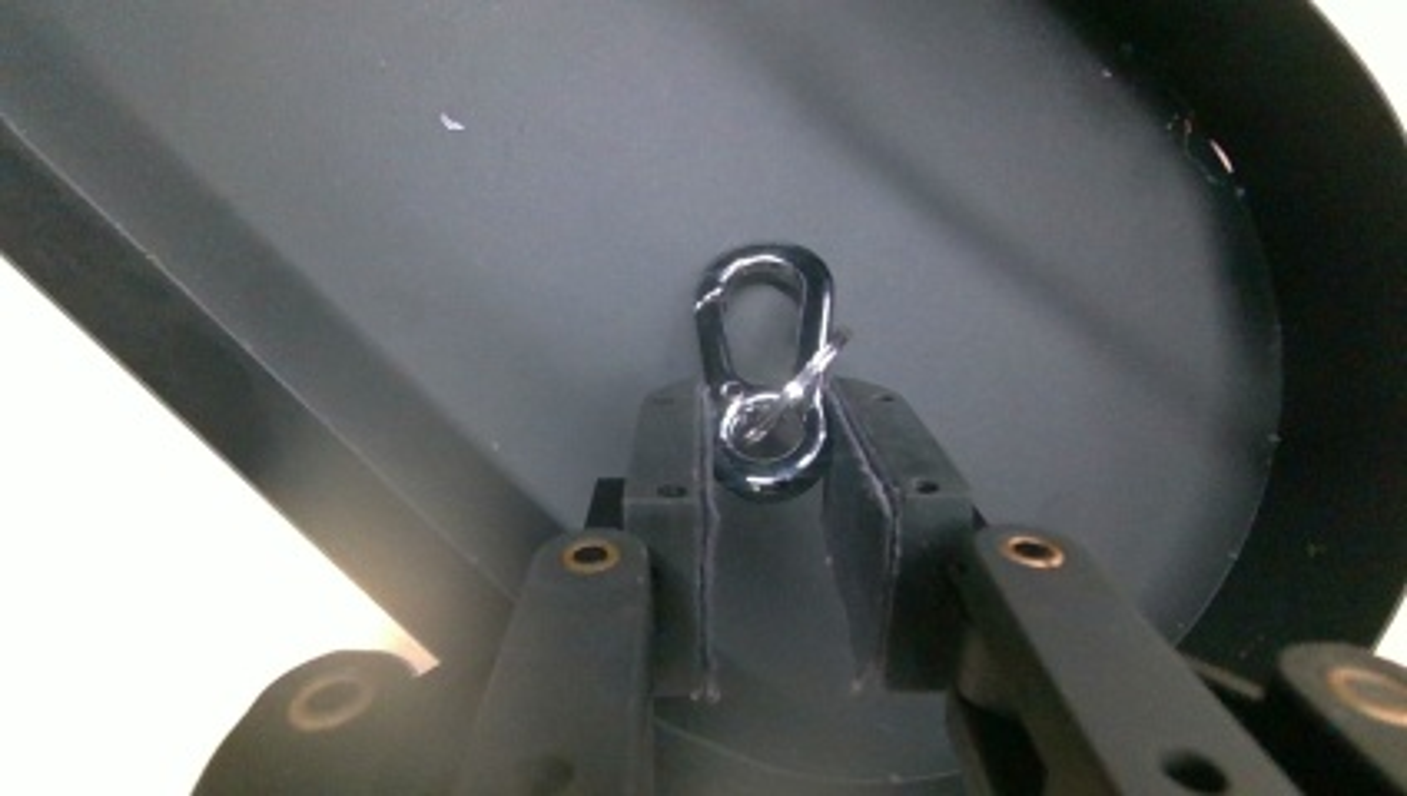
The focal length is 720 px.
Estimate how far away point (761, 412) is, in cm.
10.3
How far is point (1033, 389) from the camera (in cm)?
13.3
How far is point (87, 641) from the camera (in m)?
0.134
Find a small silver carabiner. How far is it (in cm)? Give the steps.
Pixel: (768, 436)
Edges: (706, 379), (831, 363)
Size in the image = √((831 - 706)² + (379 - 363)²) = 126 px
Real size ≈ 1.9 cm
Depth = focal length × real size / size in the image = 720 × 1.9 / 126 = 10.9 cm
